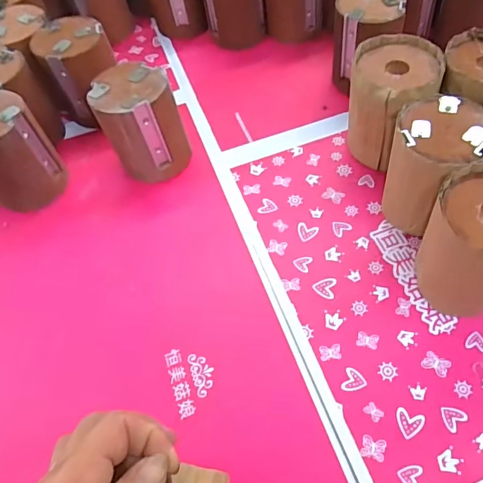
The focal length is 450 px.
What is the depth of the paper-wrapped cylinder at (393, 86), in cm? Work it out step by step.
Edges: (409, 34), (372, 169)
Actual span: about 14.9 cm
Span in pixels = sqrt((409 - 372)^2 + (169 - 34)^2) = 140 px
Depth = focal length * actual span / span in pixels = 450 * 14.9 / 140 = 47.9 cm
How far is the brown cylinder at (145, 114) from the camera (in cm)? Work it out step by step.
Edges: (114, 65), (173, 177)
Actual span: about 13.6 cm
Span in pixels = sqrt((173 - 114)^2 + (177 - 65)^2) = 127 px
Depth = focal length * actual span / span in pixels = 450 * 13.6 / 127 = 48.2 cm
